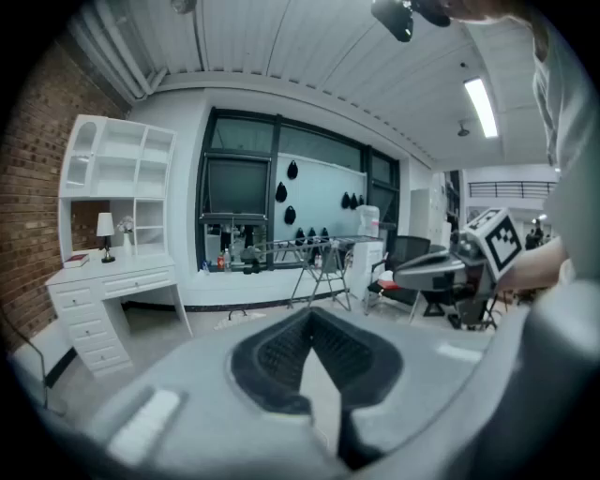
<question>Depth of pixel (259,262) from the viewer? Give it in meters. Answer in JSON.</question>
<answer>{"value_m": 1.91}</answer>
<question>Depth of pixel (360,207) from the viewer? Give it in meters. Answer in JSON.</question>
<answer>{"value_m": 1.89}</answer>
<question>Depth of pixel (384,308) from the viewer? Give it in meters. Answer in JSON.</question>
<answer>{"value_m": 1.58}</answer>
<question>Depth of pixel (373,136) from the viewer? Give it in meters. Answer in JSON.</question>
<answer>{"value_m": 1.98}</answer>
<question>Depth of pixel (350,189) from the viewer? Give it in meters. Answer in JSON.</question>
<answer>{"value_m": 2.27}</answer>
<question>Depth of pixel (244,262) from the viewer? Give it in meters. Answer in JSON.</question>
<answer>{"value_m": 1.88}</answer>
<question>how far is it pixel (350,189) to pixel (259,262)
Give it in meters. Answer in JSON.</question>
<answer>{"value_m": 1.85}</answer>
